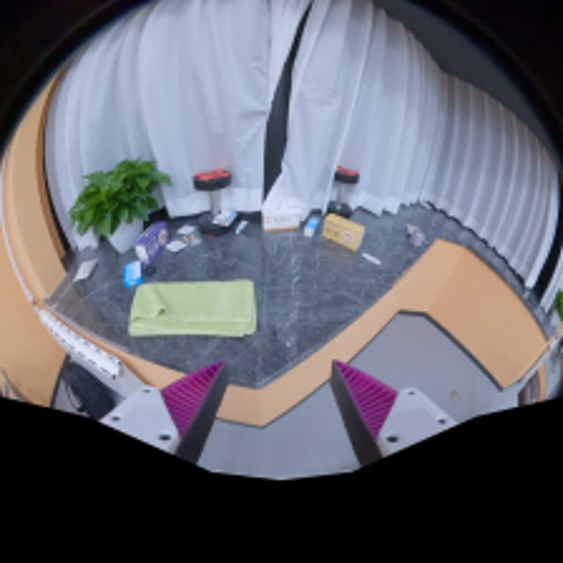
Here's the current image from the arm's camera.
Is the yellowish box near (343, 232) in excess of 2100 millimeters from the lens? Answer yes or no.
no
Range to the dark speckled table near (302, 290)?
720 millimeters
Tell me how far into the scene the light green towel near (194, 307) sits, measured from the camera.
603 millimeters
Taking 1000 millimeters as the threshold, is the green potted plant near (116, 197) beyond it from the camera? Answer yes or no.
no
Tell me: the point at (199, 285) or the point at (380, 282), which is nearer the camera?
the point at (199, 285)
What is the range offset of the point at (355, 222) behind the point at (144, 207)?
415 millimeters
